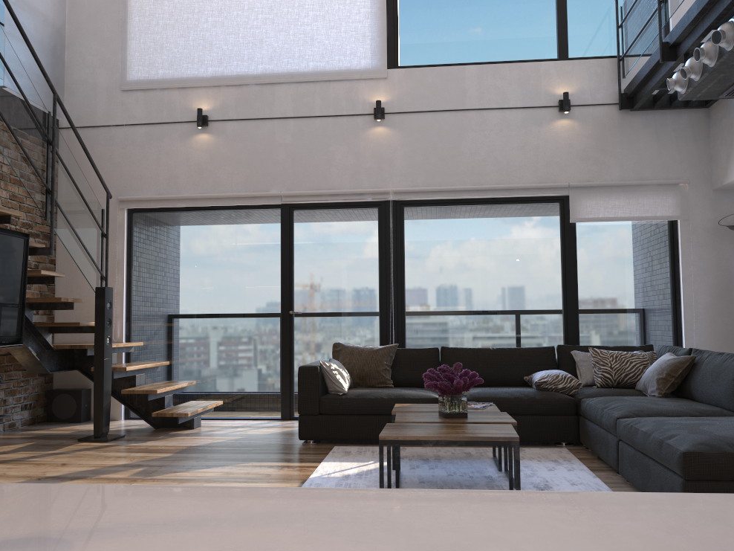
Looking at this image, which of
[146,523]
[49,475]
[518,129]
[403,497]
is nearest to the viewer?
[146,523]

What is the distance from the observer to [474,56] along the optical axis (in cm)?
626

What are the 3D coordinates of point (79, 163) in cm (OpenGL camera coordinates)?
(-283, 111, -651)

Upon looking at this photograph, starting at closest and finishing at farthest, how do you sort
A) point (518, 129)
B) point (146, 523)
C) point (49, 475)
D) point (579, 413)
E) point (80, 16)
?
point (146, 523) < point (49, 475) < point (579, 413) < point (518, 129) < point (80, 16)

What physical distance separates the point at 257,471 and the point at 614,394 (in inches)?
101

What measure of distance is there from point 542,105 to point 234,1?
314 centimetres

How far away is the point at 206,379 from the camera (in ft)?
20.6

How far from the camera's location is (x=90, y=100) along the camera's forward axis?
6.55 meters

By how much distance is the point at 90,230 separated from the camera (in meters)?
5.25

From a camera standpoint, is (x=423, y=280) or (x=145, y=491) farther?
(x=423, y=280)

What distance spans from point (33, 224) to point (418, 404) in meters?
4.08

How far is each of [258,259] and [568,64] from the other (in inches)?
135

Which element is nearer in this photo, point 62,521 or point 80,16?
point 62,521

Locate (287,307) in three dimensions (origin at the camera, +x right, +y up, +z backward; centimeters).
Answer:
(-75, -30, -624)

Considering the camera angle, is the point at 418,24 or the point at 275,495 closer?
the point at 275,495

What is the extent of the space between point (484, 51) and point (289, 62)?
6.12ft

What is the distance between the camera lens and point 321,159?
20.6 ft

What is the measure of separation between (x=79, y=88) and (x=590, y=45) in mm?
4975

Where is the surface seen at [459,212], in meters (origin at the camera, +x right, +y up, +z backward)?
(0.87, 0.59, -6.18)

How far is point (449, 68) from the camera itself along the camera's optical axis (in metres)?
6.21

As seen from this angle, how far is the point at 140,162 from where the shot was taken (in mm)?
6449

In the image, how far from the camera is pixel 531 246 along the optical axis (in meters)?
6.09

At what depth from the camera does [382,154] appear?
621cm
